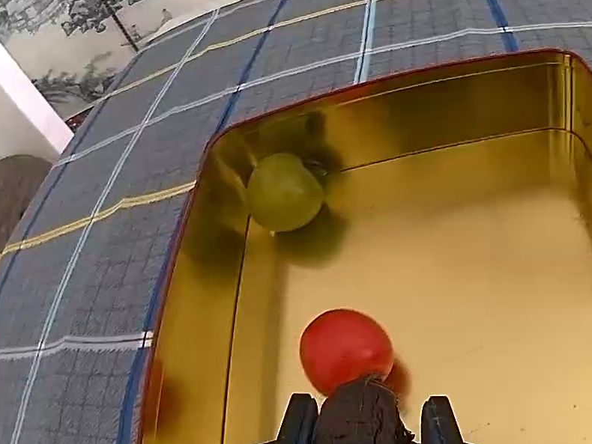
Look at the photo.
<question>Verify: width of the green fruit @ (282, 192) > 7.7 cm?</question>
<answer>No.</answer>
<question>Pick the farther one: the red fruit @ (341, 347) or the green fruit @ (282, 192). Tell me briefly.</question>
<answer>The green fruit sits farther back.</answer>
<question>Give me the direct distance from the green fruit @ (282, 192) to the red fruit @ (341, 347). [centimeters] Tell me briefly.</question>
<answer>Approximately 8.7 cm.</answer>
